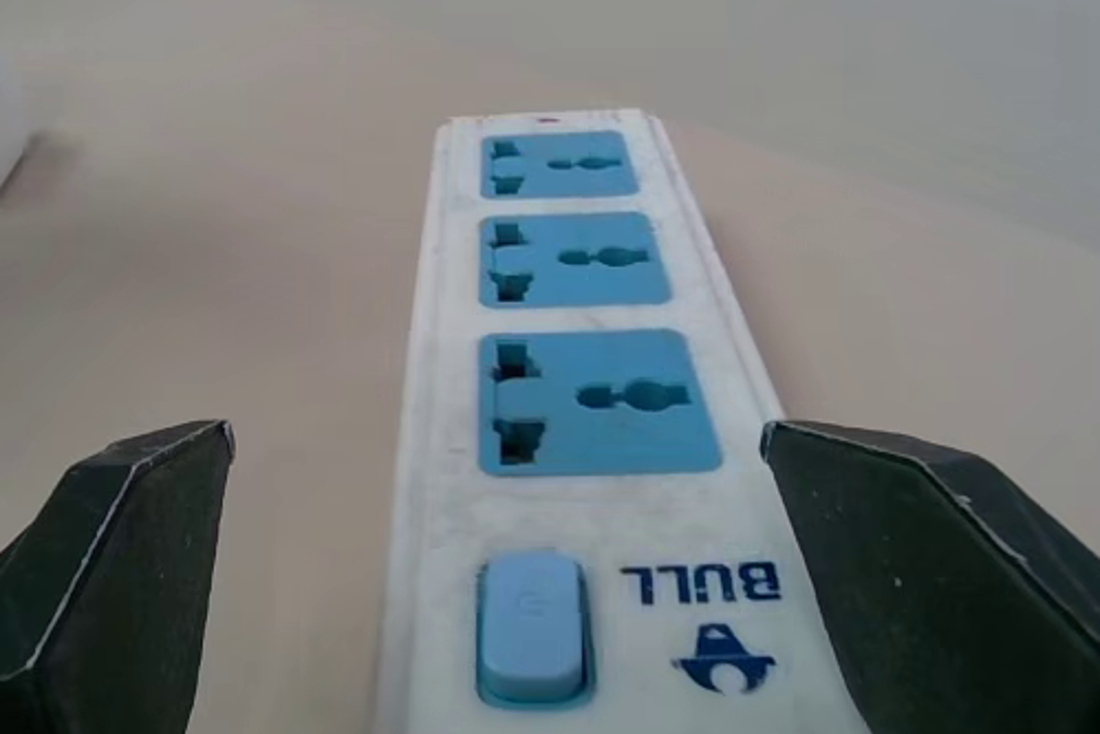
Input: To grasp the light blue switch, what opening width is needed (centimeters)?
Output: Just about 1.1 cm.
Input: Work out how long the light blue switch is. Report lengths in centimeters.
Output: around 1.8 cm
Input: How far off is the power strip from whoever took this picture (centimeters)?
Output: 9.6 cm, roughly.
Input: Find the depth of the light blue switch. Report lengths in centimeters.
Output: The light blue switch sits about 9.2 cm away.
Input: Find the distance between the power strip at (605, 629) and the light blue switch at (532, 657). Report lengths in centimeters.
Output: About 1.0 cm.
